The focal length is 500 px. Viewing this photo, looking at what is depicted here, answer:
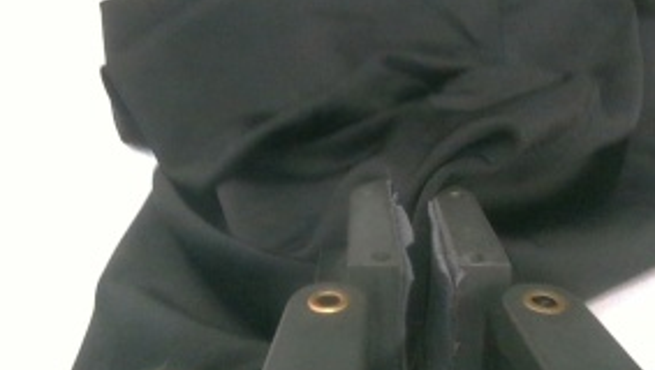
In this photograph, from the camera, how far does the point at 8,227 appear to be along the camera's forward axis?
0.629 feet

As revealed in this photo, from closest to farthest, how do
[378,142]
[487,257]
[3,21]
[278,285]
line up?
[487,257], [278,285], [378,142], [3,21]

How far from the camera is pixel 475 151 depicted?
0.180 m

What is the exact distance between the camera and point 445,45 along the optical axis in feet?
0.700

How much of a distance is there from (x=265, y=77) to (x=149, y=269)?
8.8cm

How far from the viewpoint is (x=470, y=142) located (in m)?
0.181

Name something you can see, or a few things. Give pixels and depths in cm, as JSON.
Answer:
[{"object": "cloth", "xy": [389, 54], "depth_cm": 20.8}]

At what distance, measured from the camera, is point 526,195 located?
0.575 ft

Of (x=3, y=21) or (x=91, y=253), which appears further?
(x=3, y=21)

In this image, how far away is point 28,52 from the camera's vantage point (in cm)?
25.5

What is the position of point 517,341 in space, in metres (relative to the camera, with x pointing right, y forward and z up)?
(0.025, 0.065, -0.021)

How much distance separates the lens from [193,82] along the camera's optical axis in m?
0.211

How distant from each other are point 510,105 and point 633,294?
8.8cm

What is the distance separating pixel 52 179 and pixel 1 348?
0.069 m

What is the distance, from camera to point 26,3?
0.280m

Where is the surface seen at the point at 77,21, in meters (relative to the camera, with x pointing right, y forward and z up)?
(-0.131, 0.273, 0.086)

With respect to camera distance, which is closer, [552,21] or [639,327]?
[639,327]

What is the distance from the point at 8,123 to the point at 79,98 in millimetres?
30
